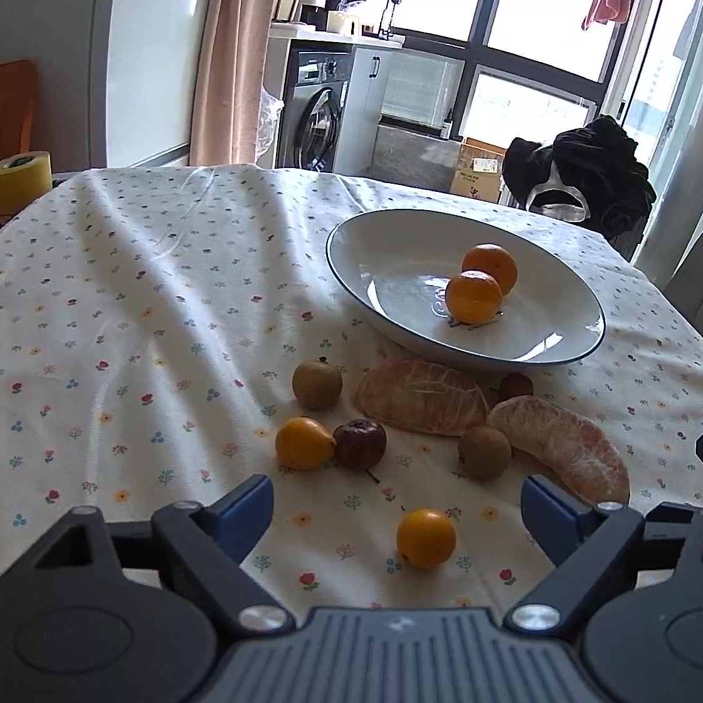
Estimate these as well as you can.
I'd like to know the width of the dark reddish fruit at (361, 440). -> 0.9 inches
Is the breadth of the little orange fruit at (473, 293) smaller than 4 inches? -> Yes
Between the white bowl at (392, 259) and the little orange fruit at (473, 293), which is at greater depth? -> The white bowl
